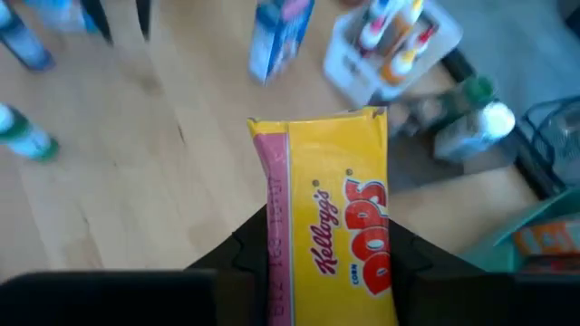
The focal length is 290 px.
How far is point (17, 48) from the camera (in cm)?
35.2
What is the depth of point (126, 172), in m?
0.364
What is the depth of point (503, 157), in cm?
49.7
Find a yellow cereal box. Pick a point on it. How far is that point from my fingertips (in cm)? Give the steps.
Where the fingertips would meet: pixel (316, 211), depth ≈ 10.9 cm
Yellow cereal box: pixel (331, 213), depth ≈ 6.9 cm
Forward = object depth - fingertip depth = 6.9 - 10.9 = -4.0 cm
Right of the fingertips ≈ 0.0 cm
Down from the fingertips ≈ -0.6 cm
Total distance = sqrt(forward^2 + right^2 + down^2) = sqrt((-4.0)^2 + 0.0^2 + (-0.6)^2) = 4.0 cm
